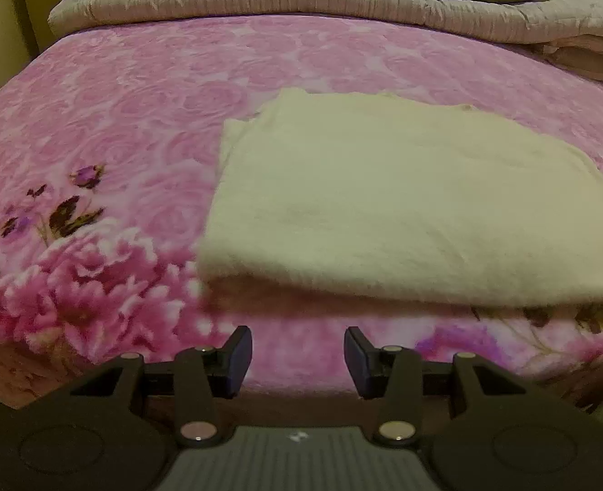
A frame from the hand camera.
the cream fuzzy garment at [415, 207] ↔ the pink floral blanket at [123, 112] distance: 421 mm
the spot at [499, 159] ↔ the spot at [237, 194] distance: 299 mm
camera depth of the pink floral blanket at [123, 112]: 421 mm
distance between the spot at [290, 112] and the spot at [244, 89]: 145 mm
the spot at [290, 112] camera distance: 358 mm
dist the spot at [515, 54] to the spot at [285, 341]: 994 mm
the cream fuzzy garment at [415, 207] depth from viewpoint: 251 mm
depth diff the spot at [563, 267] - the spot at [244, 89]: -230 mm
